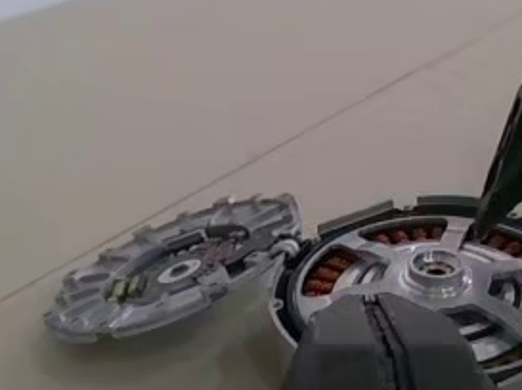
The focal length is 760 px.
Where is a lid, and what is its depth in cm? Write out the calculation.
Pixel: (157, 280)
Opposite edges: (46, 324), (298, 214)
Size in pixels = sqrt((298 - 46)**2 + (324 - 214)**2) = 275 px
Physical size ~ 9.2 cm
Distance from the camera = focal length * physical size / size in pixels = 760 * 9.2 / 275 = 25.4 cm
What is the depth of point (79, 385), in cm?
23.7
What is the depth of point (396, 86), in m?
0.417
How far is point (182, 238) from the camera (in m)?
0.275
